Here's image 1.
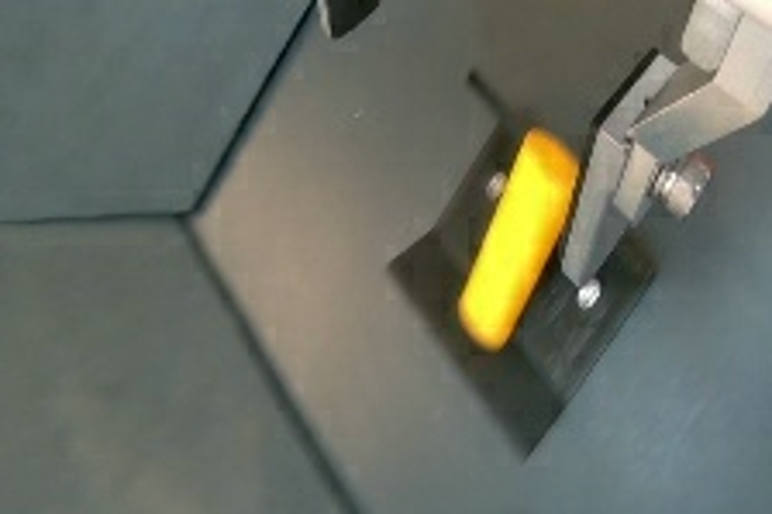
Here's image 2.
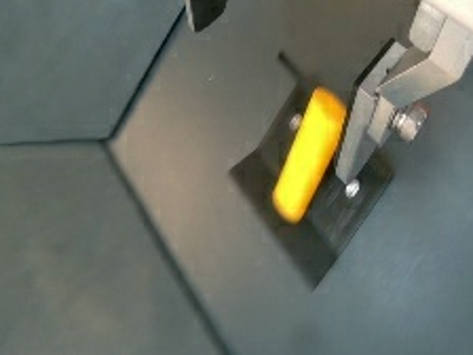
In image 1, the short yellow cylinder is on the right.
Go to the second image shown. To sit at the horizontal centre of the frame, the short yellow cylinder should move left.
